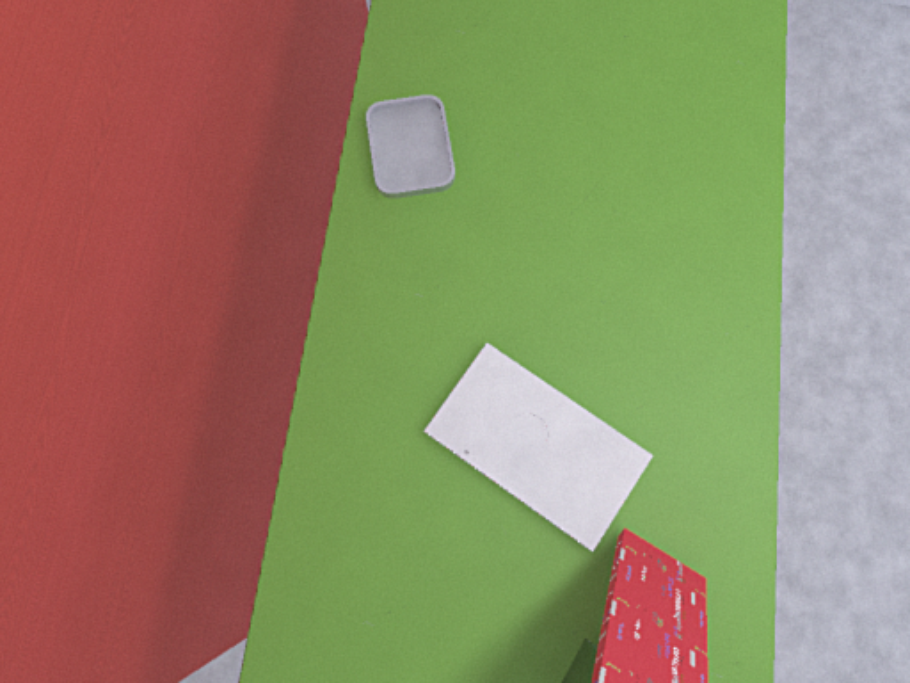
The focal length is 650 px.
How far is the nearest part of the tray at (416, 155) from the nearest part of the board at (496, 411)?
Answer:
Around 20.0 centimeters
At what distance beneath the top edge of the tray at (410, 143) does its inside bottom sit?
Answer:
Around 1.0 centimeters
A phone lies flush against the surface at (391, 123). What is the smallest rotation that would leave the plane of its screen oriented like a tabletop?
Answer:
Around 0°
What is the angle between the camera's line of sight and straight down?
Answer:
Around 14°
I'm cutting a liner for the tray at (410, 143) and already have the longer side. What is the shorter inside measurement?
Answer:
Around 8.9 centimeters
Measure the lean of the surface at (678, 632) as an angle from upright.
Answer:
Around 38°
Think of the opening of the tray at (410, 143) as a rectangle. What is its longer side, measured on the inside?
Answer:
Around 11.7 centimeters
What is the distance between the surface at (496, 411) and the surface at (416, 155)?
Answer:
Around 33.2 centimeters
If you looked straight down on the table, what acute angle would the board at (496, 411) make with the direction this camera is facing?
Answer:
Around 53°
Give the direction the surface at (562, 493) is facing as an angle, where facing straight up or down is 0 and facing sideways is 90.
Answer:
Around 0°
